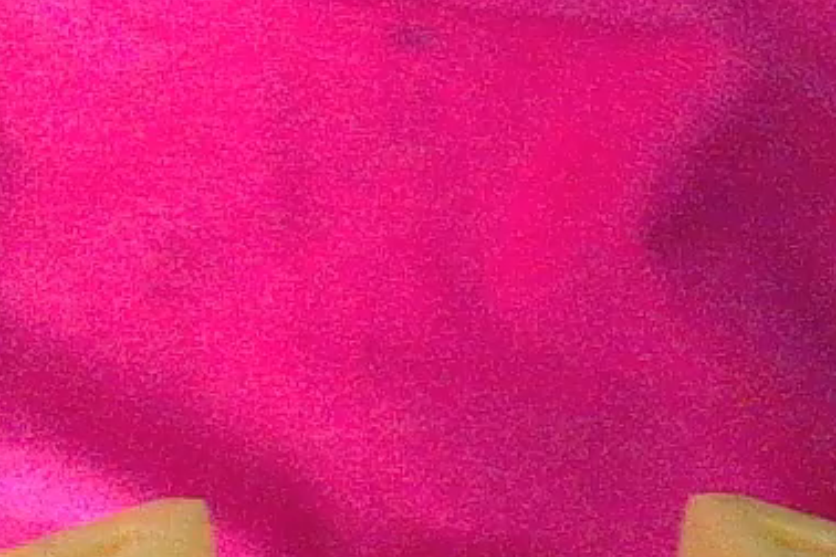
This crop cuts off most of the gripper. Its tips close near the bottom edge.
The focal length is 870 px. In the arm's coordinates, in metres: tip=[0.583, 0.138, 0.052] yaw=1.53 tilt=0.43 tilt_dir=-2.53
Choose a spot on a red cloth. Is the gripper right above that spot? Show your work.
Red cloth: at (443, 129)
Going straight down, the gripper lands at: (501, 436)
Offset right in the picture ≈ -0.008 m
Offset up in the picture ≈ 0.044 m
Picture right, in the arm's axes = (cos(yaw), sin(yaw)) = (cos(1.53), sin(1.53)) = (0.041, 0.999)
Picture up, in the arm's axes = (-sin(yaw), cos(yaw)) = (-0.999, 0.041)
Move = offset right * picture right + offset up * picture up = -0.008 * (0.041, 0.999) + 0.044 * (-0.999, 0.041) = (-0.044, -0.006) m
Goal = tip + move = (0.583, 0.138) + (-0.044, -0.006) = (0.539, 0.132) m
Length of the move = sqrt((-0.044)^2 + (-0.006)^2) = 0.044 m
Lined up (within 0.02 m)? 0.044 >= 0.02, so no
